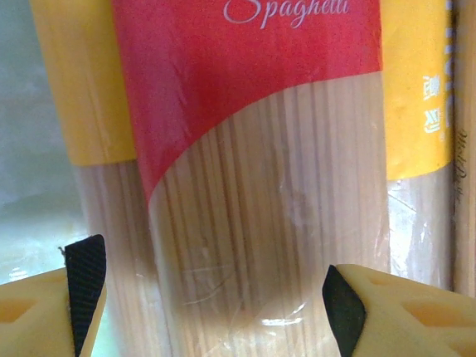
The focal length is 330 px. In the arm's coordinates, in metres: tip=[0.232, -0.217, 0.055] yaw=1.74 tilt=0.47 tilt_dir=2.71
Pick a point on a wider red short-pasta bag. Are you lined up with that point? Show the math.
Wider red short-pasta bag: pixel (251, 56)
Where the gripper would land: (217, 259)
Error right in the picture ≈ 0.005 m
Error up in the picture ≈ 0.056 m
Picture right, in the arm's axes = (cos(yaw), sin(yaw)) = (cos(1.74), sin(1.74)) = (-0.168, 0.986)
Picture up, in the arm's axes = (-sin(yaw), cos(yaw)) = (-0.986, -0.168)
Move = error right · picture right + error up · picture up = 0.005 · (-0.168, 0.986) + 0.056 · (-0.986, -0.168) = (-0.056, -0.004) m
Goal = tip + move = (0.232, -0.217) + (-0.056, -0.004) = (0.176, -0.221) m
Length of the move = √((-0.056)² + (-0.004)²) = 0.056 m
Lined up (within 0.02 m)? 0.056 ≥ 0.02, so no
